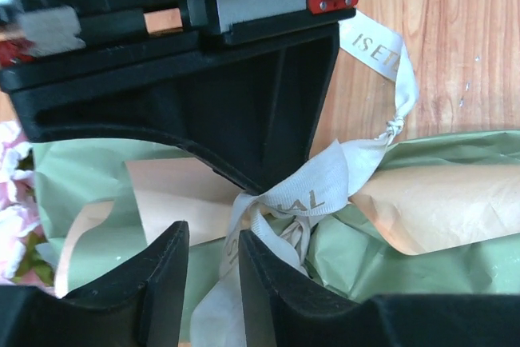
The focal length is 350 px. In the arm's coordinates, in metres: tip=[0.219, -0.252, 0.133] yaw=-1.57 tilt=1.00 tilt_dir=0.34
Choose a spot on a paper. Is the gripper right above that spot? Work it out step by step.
Paper: at (435, 207)
Spot straight below the gripper: (229, 230)
Gap right in the image ≈ 0.089 m
Gap up in the image ≈ 0.014 m
Image right, in the arm's axes = (cos(yaw), sin(yaw)) = (cos(-1.57), sin(-1.57)) = (0.001, -1.000)
Image up, in the arm's axes = (-sin(yaw), cos(yaw)) = (1.000, 0.001)
Move = gap right · image right + gap up · image up = 0.089 · (0.001, -1.000) + 0.014 · (1.000, 0.001) = (0.014, -0.089) m
New position = tip + move = (0.219, -0.252) + (0.014, -0.089) = (0.233, -0.341) m
Length of the move = √(0.014² + (-0.089)²) = 0.090 m
Lined up (within 0.02 m)? 0.090 ≥ 0.02, so no
